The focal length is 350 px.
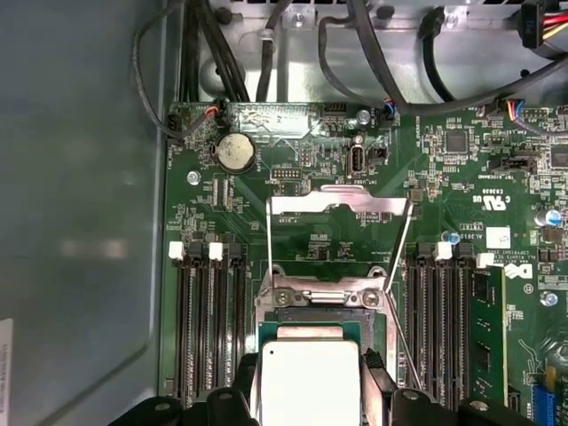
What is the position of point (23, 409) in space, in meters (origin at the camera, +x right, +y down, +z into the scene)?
(-0.073, 0.054, 0.098)

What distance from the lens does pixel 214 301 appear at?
190 millimetres

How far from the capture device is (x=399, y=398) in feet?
0.335

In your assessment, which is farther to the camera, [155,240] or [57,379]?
[155,240]

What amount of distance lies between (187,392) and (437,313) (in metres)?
0.140

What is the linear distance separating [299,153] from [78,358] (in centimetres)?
14.0

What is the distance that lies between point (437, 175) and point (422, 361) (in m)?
0.101

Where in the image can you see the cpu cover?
(341,203)

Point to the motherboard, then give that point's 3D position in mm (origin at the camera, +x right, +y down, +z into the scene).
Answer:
(337,240), at (30, 12, 193)

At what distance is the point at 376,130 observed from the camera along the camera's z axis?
197mm

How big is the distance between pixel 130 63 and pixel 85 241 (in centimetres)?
8.6

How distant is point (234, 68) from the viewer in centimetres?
21.2

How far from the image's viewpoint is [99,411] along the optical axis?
0.137 m

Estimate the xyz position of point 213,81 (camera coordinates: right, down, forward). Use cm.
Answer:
(-4.3, -8.5, 21.7)

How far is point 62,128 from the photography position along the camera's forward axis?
114mm

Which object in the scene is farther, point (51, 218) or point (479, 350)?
point (479, 350)

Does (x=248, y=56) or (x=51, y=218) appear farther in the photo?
(x=248, y=56)

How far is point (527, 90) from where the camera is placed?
207mm

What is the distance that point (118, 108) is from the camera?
15.0 centimetres
